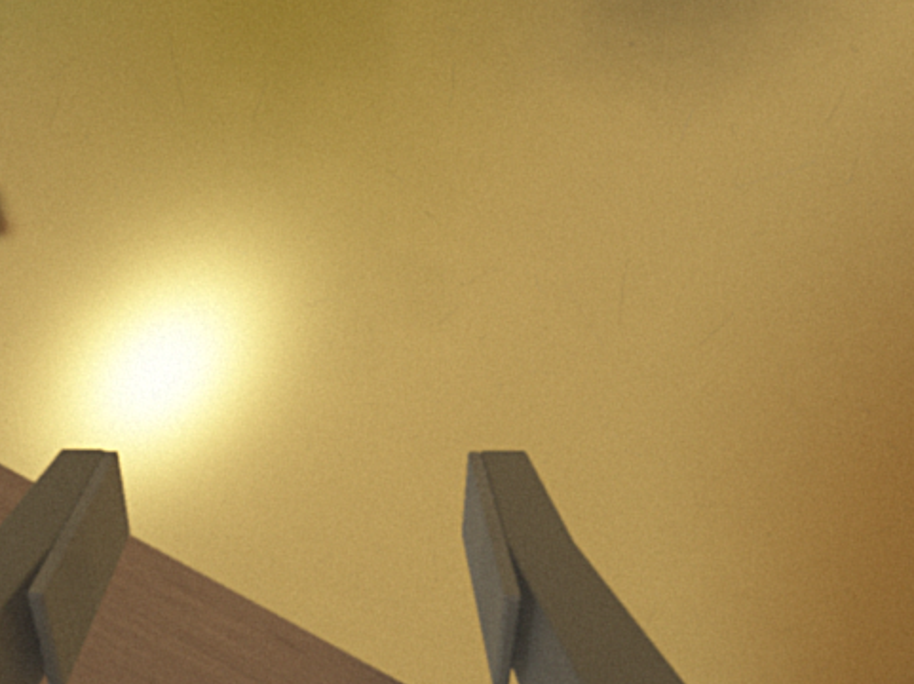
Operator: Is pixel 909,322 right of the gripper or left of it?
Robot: Right
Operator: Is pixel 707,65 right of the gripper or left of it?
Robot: Right
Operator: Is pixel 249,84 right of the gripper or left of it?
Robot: Left
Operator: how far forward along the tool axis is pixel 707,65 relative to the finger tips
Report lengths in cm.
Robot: 11.6 centimeters
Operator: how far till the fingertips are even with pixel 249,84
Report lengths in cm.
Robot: 17.0 centimeters
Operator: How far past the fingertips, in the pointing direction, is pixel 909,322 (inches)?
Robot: 4.1 inches
